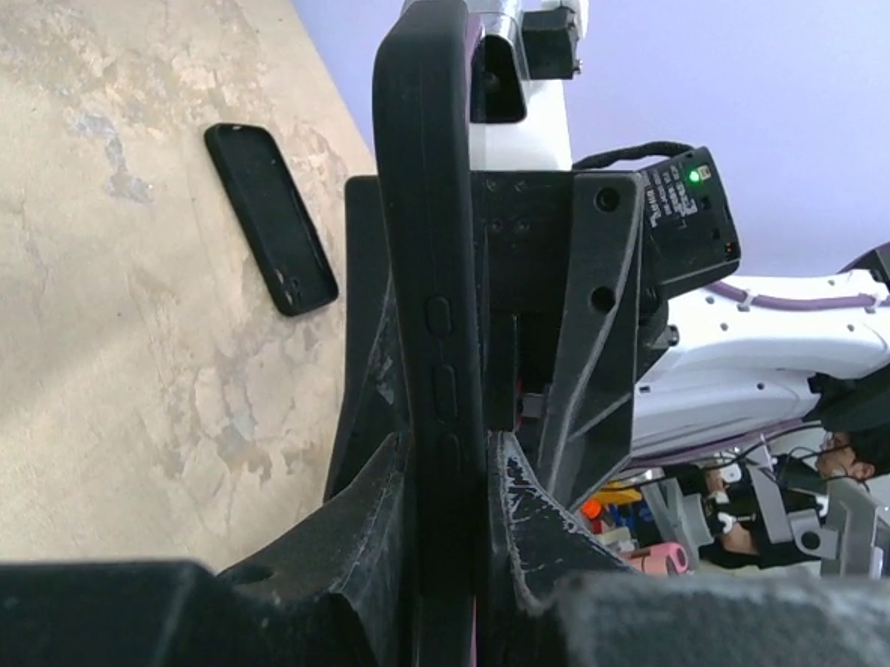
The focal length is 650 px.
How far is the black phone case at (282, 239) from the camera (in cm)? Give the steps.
Actual span ≈ 15.2 cm
Opposite edges: (233, 123), (313, 309)
Apparent span = √((313 − 233)² + (309 − 123)²) = 202 px
Depth = focal length × actual span / apparent span = 650 × 15.2 / 202 = 48.9 cm
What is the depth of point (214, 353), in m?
0.41
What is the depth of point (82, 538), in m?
0.29
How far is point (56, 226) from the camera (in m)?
0.33
